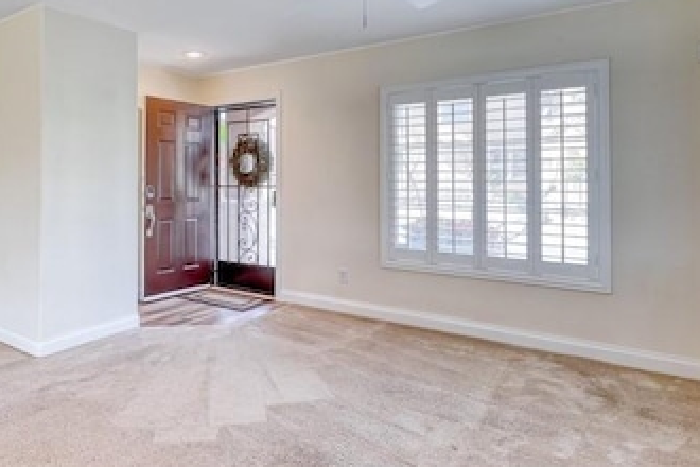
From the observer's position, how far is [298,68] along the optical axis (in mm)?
5331

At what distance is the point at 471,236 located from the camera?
467 cm

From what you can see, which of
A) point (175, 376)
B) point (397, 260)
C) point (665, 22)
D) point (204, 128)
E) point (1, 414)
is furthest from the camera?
point (204, 128)

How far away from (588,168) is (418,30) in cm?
166

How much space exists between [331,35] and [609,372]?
320 centimetres

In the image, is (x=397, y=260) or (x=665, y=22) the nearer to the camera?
(x=665, y=22)

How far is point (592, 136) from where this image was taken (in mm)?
4203

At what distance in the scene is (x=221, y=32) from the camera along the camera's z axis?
13.9 feet

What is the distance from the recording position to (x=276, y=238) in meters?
5.65

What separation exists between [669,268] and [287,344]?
8.60 ft

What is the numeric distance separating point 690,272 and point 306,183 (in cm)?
301

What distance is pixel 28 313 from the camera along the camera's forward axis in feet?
11.7

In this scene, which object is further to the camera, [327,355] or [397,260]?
[397,260]

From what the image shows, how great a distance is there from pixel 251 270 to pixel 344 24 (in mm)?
2986

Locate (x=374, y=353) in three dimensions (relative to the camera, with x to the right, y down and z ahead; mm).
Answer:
(116, 868, 4156)

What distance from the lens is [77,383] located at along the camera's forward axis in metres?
3.12

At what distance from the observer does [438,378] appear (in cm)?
372

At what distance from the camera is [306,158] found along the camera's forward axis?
212 inches

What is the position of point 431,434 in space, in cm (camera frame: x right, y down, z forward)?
(36, 100, 294)

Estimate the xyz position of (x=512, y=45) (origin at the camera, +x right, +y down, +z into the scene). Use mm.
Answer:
(1178, -1467, 4430)

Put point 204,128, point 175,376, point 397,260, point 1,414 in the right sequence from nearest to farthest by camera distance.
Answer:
1. point 1,414
2. point 175,376
3. point 397,260
4. point 204,128

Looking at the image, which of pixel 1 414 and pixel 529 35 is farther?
pixel 529 35

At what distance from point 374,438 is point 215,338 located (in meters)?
1.86
